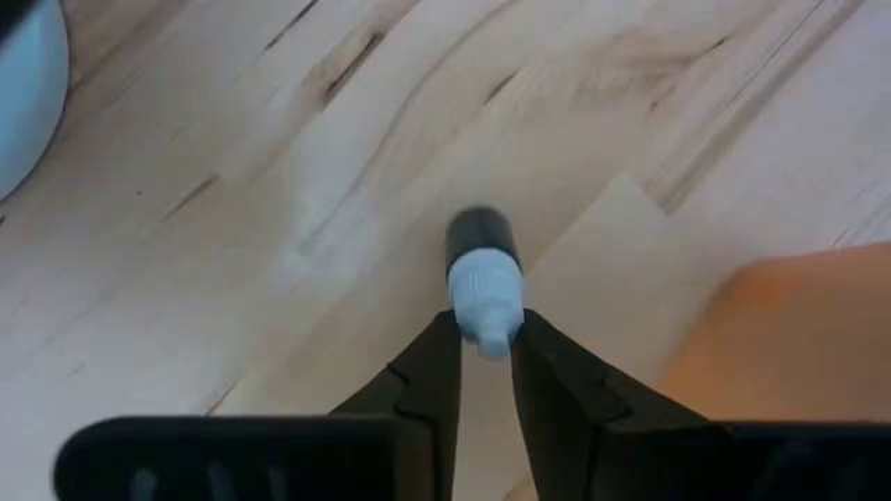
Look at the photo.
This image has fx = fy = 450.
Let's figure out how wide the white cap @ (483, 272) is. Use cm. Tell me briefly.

The white cap @ (483, 272): about 1.5 centimetres.

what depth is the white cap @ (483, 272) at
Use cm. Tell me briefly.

Approximately 10.3 centimetres.

